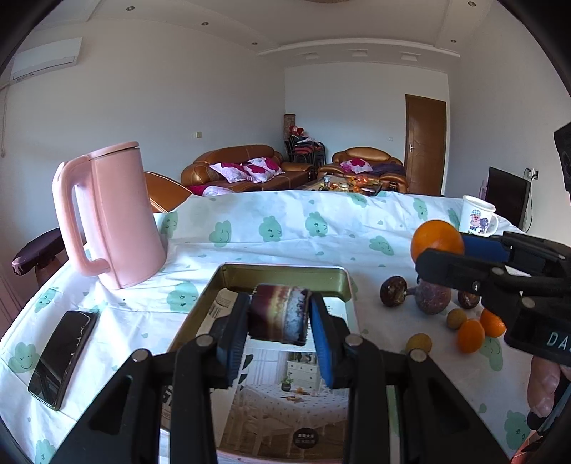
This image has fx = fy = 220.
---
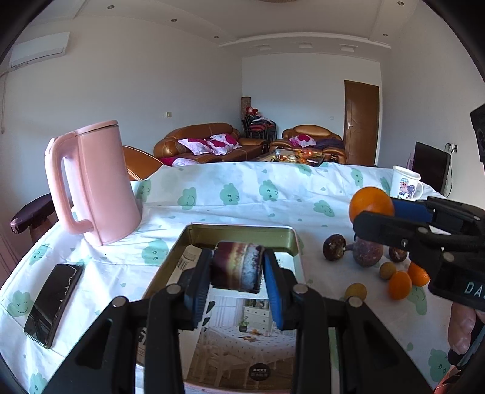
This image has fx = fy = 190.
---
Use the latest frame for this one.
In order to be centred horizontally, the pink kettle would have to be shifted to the right.
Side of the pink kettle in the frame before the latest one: left.
